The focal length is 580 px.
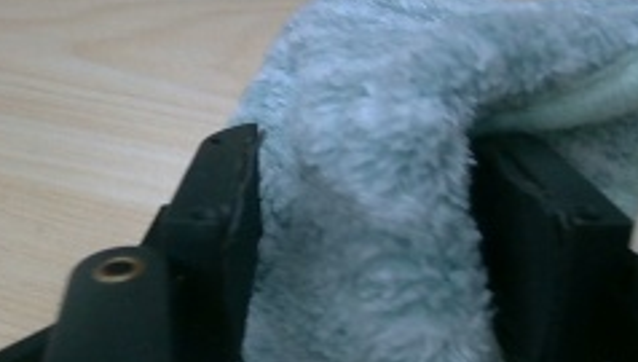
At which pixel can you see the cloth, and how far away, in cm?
[419,79], 8.0 cm

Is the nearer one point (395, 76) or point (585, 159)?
point (395, 76)

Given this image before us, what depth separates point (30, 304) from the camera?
0.147 m

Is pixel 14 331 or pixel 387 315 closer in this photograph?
pixel 387 315

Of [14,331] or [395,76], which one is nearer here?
[395,76]

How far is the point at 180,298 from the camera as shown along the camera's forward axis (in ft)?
0.238

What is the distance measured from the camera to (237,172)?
85 millimetres

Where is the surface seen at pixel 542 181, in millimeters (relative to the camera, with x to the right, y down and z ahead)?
(30, 0, 78)

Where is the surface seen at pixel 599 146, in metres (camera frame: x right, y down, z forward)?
(0.049, -0.006, 0.101)

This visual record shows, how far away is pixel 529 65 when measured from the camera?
8.4 centimetres

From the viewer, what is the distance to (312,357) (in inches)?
3.29

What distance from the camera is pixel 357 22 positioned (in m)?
0.113

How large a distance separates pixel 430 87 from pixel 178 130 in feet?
0.354

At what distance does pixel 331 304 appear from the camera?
0.268 ft

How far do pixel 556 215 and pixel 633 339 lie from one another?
0.015 meters

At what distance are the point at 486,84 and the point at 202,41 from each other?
0.130 metres

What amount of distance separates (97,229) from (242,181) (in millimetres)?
88

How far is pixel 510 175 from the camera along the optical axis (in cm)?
8.1
